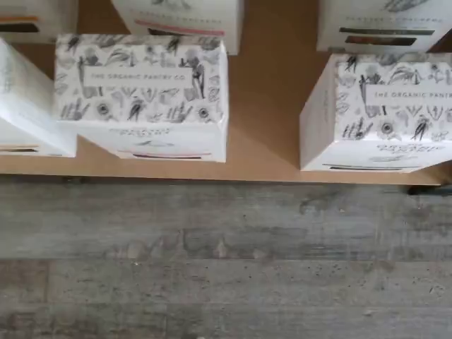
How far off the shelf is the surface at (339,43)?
It's 2.7 cm up.
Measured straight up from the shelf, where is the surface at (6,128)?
It's 13.1 cm up.
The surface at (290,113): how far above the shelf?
It's 0.0 cm up.
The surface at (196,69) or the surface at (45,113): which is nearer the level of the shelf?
The surface at (45,113) is lower.
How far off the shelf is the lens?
The camera is at 47.7 cm.
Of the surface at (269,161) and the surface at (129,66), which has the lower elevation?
The surface at (269,161) is lower.
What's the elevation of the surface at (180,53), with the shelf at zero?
Its height is 18.6 cm.
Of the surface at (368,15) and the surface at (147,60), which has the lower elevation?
The surface at (368,15) is lower.
